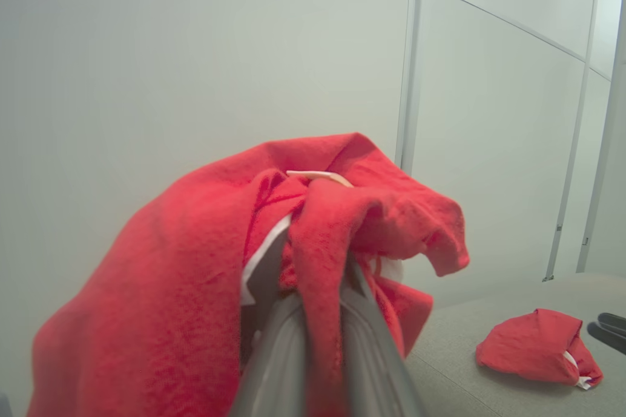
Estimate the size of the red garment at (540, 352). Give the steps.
Physical span ~ 10.9 cm
Opposite edges: (536, 379), (548, 310)
Span in pixels = sqrt((548 - 536)**2 + (379 - 310)**2) = 70 px
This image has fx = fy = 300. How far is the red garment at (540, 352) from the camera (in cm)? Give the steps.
Depth = focal length * physical span / span in pixels = 300 * 10.9 / 70 = 46.7 cm
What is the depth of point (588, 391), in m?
0.416
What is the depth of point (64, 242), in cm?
51.0
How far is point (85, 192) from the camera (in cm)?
51.3
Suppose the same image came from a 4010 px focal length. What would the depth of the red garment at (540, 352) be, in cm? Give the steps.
Depth = focal length * physical span / span in pixels = 4010 * 10.9 / 70 = 624.4 cm
